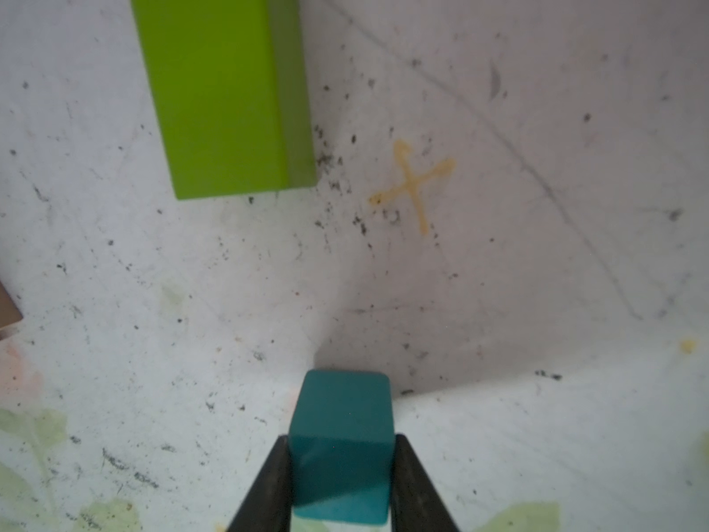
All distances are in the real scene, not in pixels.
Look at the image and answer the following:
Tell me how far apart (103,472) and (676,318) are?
242 mm

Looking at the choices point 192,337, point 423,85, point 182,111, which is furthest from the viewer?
point 192,337

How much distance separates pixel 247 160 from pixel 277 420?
0.319 ft

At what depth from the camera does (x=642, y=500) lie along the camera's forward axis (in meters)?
0.11

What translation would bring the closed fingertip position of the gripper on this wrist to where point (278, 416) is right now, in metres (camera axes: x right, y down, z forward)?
(-0.026, 0.002, 0.026)

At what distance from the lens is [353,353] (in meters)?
0.11

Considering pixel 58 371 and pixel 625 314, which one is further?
pixel 58 371

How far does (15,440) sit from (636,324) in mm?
274

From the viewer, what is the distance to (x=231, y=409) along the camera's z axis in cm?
12.0

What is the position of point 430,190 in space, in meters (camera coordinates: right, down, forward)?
(0.022, -0.021, 0.091)

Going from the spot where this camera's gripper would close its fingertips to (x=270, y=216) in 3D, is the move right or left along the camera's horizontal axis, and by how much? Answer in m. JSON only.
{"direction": "left", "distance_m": 0.023}

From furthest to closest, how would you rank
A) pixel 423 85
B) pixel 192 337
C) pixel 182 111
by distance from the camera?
pixel 192 337
pixel 423 85
pixel 182 111

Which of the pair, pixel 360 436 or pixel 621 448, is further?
pixel 621 448

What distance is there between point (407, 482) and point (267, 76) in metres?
0.09

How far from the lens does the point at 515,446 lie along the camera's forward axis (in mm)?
109

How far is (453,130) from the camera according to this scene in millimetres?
87

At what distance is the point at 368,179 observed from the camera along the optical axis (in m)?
0.09

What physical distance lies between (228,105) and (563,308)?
0.11m

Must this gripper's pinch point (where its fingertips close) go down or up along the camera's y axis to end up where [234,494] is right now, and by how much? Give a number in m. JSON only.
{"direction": "down", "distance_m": 0.045}

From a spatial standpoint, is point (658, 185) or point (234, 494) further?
point (234, 494)

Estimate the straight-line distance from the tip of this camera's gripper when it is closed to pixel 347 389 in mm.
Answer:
18

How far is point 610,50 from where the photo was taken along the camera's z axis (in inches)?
3.13

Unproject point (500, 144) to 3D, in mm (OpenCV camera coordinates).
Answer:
(41, -31, 87)

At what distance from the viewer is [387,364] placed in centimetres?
10.7

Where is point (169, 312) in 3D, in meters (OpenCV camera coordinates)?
(-0.072, 0.017, 0.112)

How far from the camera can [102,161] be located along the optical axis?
0.328 feet

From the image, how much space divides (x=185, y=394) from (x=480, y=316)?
0.12 meters
